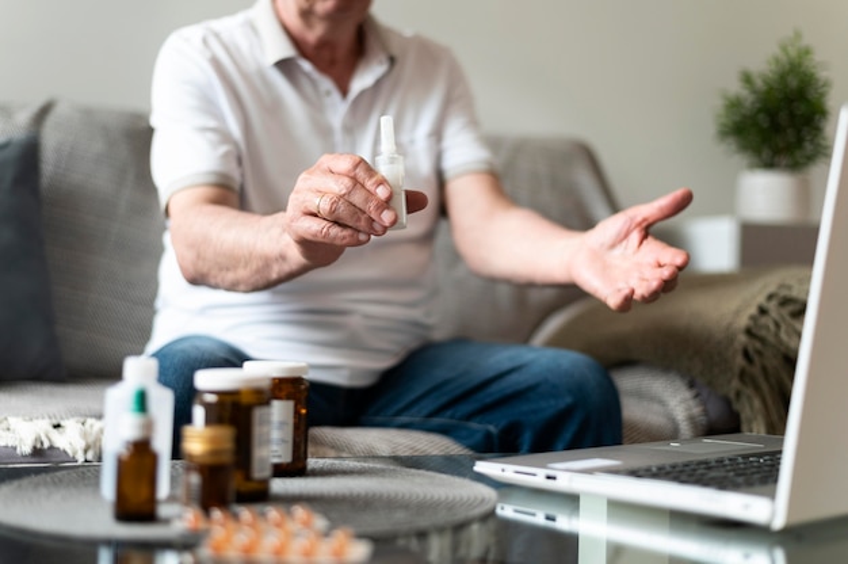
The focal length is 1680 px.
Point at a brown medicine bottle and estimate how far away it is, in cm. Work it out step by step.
Location: (244, 419)
Edges: (221, 369), (264, 499)
Apparent size = √((264 − 221)² + (499 − 369)²) = 137 px
True size ≈ 11.3 cm
Depth = focal length × true size / apparent size = 1680 × 11.3 / 137 = 138.6 cm
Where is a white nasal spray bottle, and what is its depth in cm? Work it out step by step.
Location: (392, 168)
Edges: (384, 115), (403, 228)
Apparent size = √((403 − 384)² + (228 − 115)²) = 115 px
True size ≈ 11.4 cm
Depth = focal length × true size / apparent size = 1680 × 11.4 / 115 = 166.5 cm
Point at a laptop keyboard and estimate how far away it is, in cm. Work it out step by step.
Location: (715, 471)
Edges: (607, 472), (779, 469)
Apparent size = √((779 − 607)² + (472 − 469)²) = 172 px
True size ≈ 15.6 cm
Depth = focal length × true size / apparent size = 1680 × 15.6 / 172 = 152.4 cm
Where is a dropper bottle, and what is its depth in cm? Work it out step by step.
Location: (136, 464)
Edges: (134, 519), (138, 388)
Apparent size = √((138 − 134)² + (519 − 388)²) = 131 px
True size ≈ 10.3 cm
Depth = focal length × true size / apparent size = 1680 × 10.3 / 131 = 132.1 cm
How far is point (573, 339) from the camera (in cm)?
263.9
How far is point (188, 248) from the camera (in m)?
2.04
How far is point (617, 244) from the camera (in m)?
2.06
